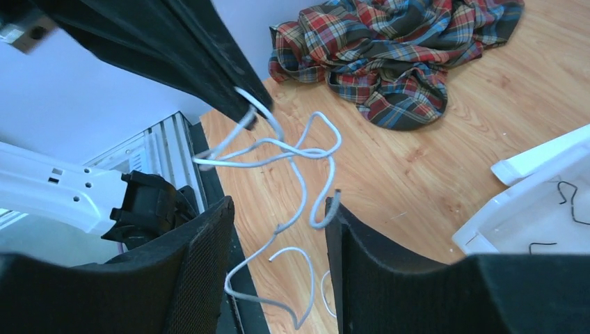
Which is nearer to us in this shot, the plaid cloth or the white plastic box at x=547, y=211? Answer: the white plastic box
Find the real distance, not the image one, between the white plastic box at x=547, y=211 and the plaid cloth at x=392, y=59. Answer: about 0.282 m
